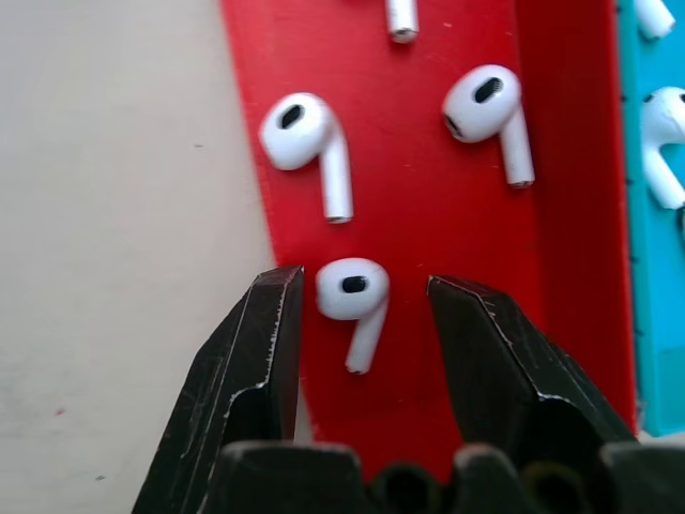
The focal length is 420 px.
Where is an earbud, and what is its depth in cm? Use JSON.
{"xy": [351, 302], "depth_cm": 10.3}
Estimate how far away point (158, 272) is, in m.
0.112
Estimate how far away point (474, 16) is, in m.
0.110
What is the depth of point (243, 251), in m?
0.110
